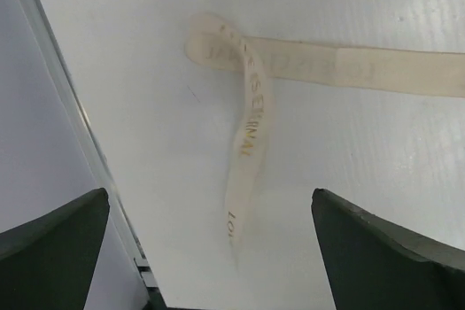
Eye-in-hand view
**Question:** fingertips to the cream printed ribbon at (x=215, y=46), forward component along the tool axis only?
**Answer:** approximately 138 mm

